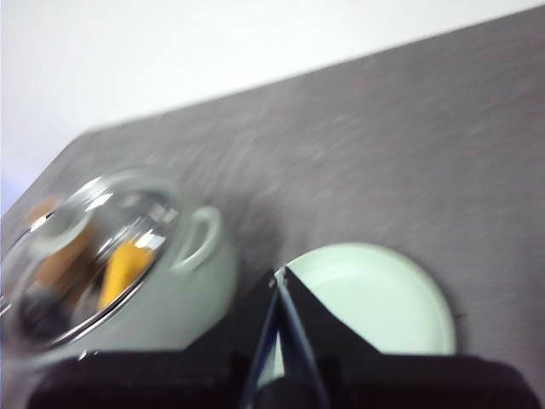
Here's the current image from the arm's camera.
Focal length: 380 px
Query: If the picture stays fixed, which way must the frame move to put the plate at pixel (x=375, y=302) in the centre, left or right?
Result: right
Query: If you covered the left half of this photo with your hand, would most of the plate at pixel (x=375, y=302) still be visible?
Result: yes
Query: To grab the corn at pixel (x=123, y=268), should the operator jog the gripper to the left or right, as seen in the camera image?
Result: left
Query: Relative to the lid at pixel (x=86, y=256), is a leftward gripper move in the camera view a move toward or away from it?
Result: toward
